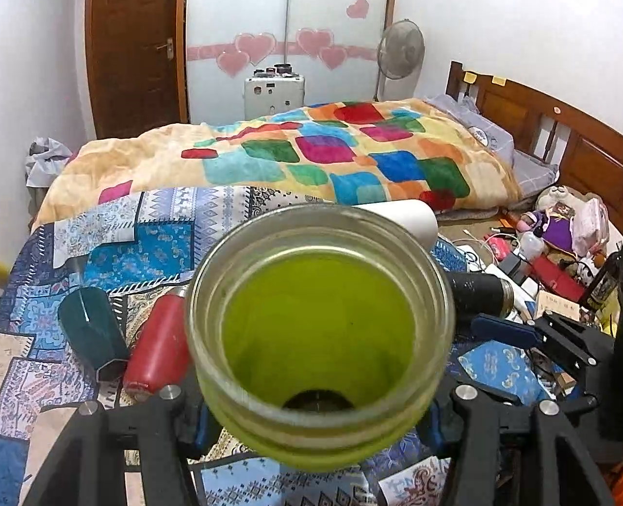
Check whether point (304,116) lies at a greater depth than point (131,185). (yes/no)
yes
How far is it from point (154,57) over to point (450,154)? (Unit: centimetres)
243.0 cm
I'm checking: point (407,460) further than 10 cm from the camera? (yes/no)
yes
From point (407,460), how far is point (351,132)? (Unit: centimetres)
94.9 cm
How far is point (154,57) from where the picture was taken? (Unit: centimetres)
185.1 cm
What is the distance between the camera and point (455,119)? (Unit: centimetres)
111.6 cm
I need to know: is point (351,132) over 50 cm from the camera? (yes/no)
yes
